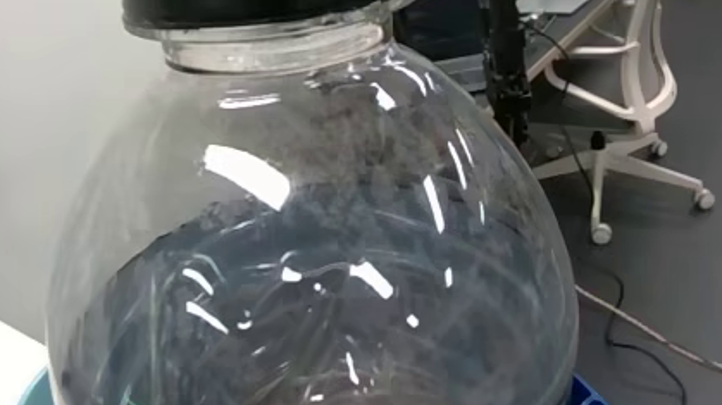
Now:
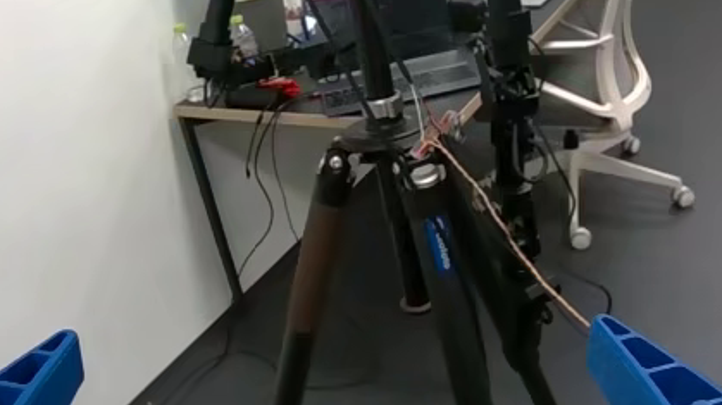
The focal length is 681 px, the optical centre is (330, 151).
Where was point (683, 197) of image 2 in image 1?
[703, 199]
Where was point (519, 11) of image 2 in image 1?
[516, 28]
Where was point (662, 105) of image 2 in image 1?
[695, 112]
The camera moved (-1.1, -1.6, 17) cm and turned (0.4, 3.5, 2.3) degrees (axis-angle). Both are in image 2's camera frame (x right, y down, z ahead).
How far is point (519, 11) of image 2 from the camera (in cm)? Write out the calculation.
Match in image 1: (516, 28)
Lens distortion: small
With the camera's turn undone = (516, 28) rotated by (-0.4, -3.5, -2.3) degrees = (467, 28)
Disparity in x = 467 − 519 = -52 px
Pixels from centre = 467 − 330 = 137 px
Depth = (focal length × move right − pixels from centre × move ahead) ÷ disparity = (681 × (-1.1) − 137 × 17) ÷ (-52) = (-749.1 − 2329) ÷ (-52) = -3078.1 ÷ (-52) = 59.2 cm
